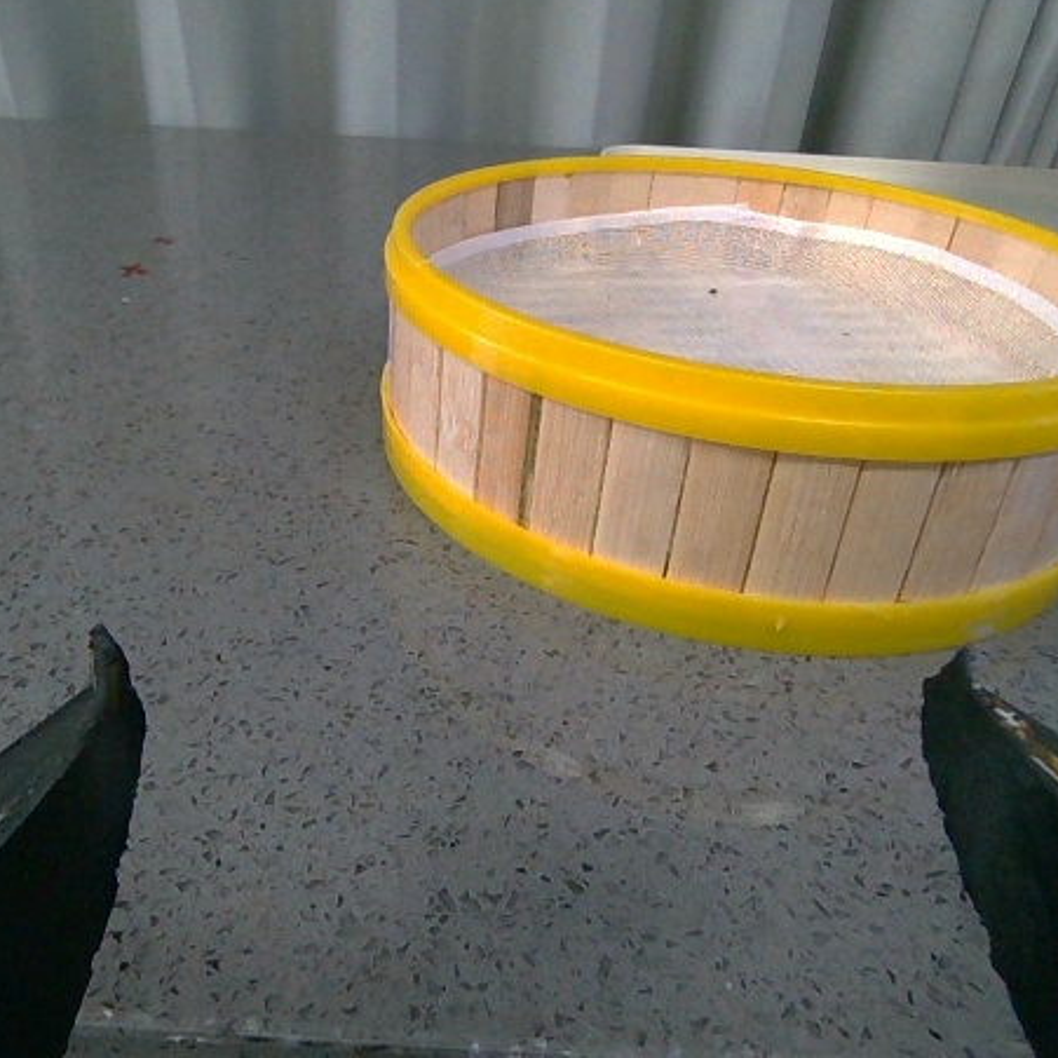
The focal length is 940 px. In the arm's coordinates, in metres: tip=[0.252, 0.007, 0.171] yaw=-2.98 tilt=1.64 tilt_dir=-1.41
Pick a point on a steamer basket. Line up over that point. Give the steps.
Steamer basket: pixel (749, 521)
Going straight down, the gripper lands: below the image
Error right in the image ≈ 0.059 m
Error up in the image ≈ 0.100 m
Image right, in the arm's axes = (cos(yaw), sin(yaw)) = (cos(-2.98), sin(-2.98)) = (-0.987, -0.161)
Image up, in the arm's axes = (-sin(yaw), cos(yaw)) = (0.161, -0.987)
Move = error right × image right + error up × image up = 0.059 × (-0.987, -0.161) + 0.100 × (0.161, -0.987) = (-0.042, -0.108) m
Target = tip + move = (0.252, 0.007) + (-0.042, -0.108) = (0.210, -0.101) m
Distance to move = √((-0.042)² + (-0.108)²) = 0.116 m
Lined up to begin with (within 0.02 m)? 0.116 ≥ 0.02, so no
